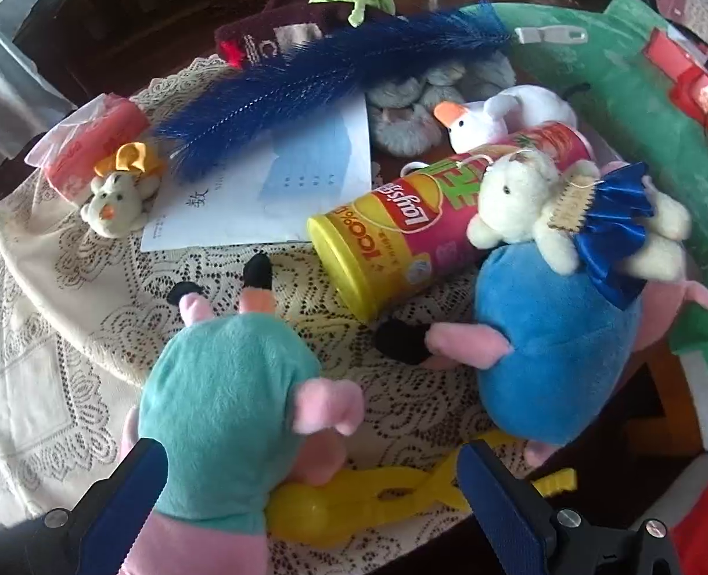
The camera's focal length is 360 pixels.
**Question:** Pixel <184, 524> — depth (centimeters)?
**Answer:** 11.8 cm

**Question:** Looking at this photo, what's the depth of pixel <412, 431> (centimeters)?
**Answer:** 20.1 cm

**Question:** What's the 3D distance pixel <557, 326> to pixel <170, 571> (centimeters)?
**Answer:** 20.1 cm

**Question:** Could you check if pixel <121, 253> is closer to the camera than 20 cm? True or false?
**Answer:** false

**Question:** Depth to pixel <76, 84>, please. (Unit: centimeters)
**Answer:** 81.9 cm

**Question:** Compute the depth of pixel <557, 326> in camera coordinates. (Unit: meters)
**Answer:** 0.133 m

